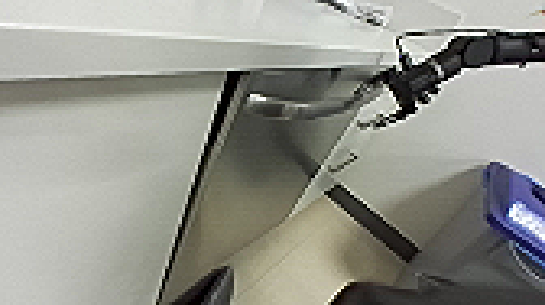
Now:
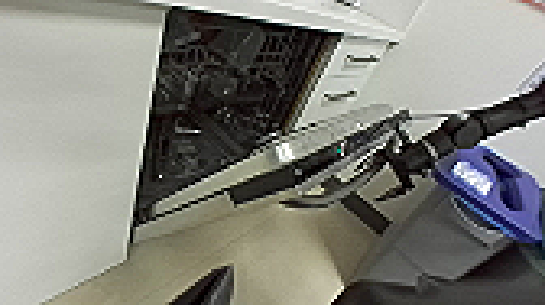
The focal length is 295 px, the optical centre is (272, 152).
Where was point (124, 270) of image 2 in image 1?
hidden
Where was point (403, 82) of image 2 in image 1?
hidden
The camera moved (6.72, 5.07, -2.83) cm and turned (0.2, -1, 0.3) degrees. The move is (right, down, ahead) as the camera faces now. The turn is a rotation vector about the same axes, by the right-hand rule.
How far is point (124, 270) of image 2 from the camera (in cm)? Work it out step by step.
In image 1: hidden, so can't triangulate
Estimated depth: about 95.0 cm
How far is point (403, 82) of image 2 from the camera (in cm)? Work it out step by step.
In image 1: hidden, so can't triangulate
Estimated depth: about 131.0 cm
